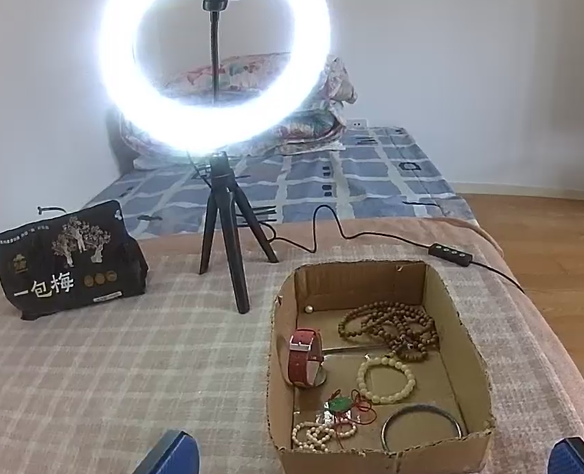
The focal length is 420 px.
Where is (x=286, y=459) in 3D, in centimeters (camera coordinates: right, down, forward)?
(-0.8, 15.3, 26.4)

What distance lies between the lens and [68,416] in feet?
1.264

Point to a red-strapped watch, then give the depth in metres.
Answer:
[303,358], 0.364 metres

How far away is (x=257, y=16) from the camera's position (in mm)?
1559

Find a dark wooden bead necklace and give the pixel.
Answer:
(392,325)

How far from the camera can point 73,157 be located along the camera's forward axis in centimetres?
108.9

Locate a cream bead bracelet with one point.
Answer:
(385, 378)

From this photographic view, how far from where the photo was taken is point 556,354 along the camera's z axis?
0.410m

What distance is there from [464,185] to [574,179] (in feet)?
1.885

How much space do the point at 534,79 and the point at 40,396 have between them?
197.6 centimetres

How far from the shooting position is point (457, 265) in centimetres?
58.5

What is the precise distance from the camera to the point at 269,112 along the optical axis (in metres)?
0.490

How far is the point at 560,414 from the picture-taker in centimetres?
31.0

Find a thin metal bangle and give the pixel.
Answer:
(423, 430)

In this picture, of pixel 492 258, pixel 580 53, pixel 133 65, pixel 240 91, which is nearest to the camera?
pixel 133 65

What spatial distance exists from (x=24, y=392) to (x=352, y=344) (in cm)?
40.8

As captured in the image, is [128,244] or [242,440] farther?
[128,244]

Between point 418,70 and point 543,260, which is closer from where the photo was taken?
point 543,260

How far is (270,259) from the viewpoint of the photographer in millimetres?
652

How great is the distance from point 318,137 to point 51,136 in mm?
792

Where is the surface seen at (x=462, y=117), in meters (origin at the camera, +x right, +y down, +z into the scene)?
(0.712, -0.544, 1.686)
